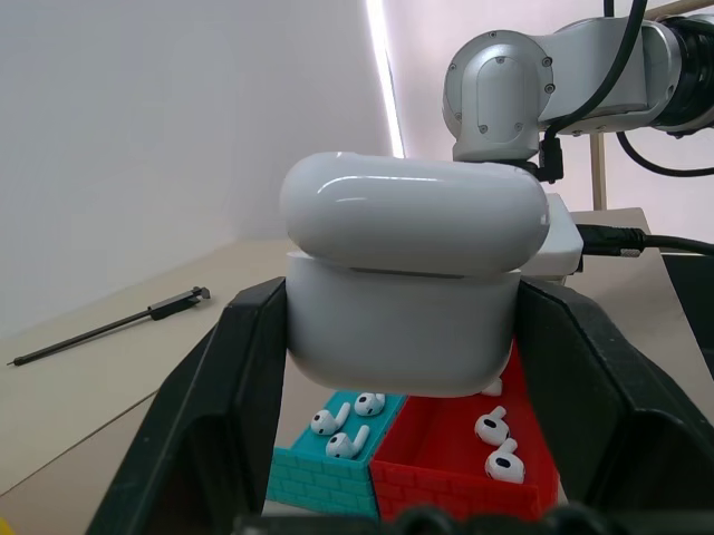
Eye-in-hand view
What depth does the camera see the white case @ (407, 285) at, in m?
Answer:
0.090 metres
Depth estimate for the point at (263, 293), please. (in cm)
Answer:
8.9 centimetres
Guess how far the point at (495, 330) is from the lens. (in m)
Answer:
0.092 metres
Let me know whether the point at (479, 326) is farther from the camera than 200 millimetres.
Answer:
nope
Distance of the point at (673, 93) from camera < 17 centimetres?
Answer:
nope
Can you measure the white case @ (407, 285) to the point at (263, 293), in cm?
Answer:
2.9 centimetres
